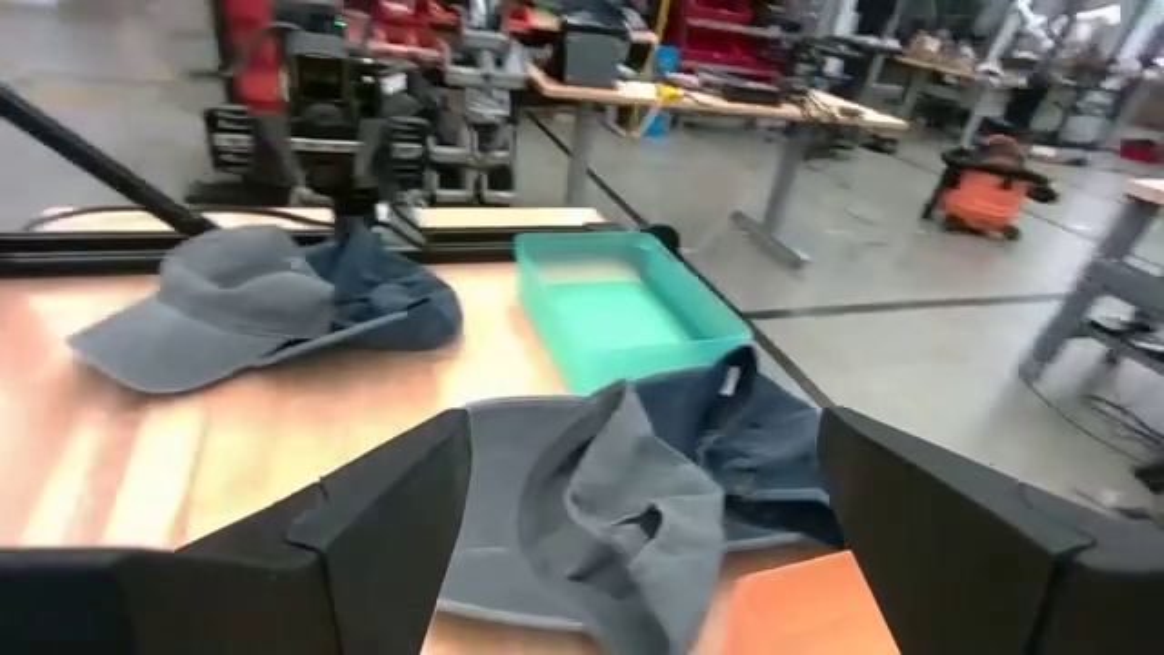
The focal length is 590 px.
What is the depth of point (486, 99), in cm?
219.8
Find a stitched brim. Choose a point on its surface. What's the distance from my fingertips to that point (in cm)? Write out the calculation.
Where the fingertips would meet: at (641, 431), depth ~ 10.9 cm
Stitched brim: at (159, 352), depth ~ 49.3 cm
Ahead = object depth - fingertip depth = 49.3 - 10.9 = 38.4 cm
Right of the fingertips ~ -37.0 cm
Down from the fingertips ~ -0.1 cm
Distance = sqrt(ahead**2 + right**2 + down**2) = sqrt(38.4**2 + (-37.0)**2 + (-0.1)**2) = 53.3 cm
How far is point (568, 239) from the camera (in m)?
0.753
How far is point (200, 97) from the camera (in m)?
2.403
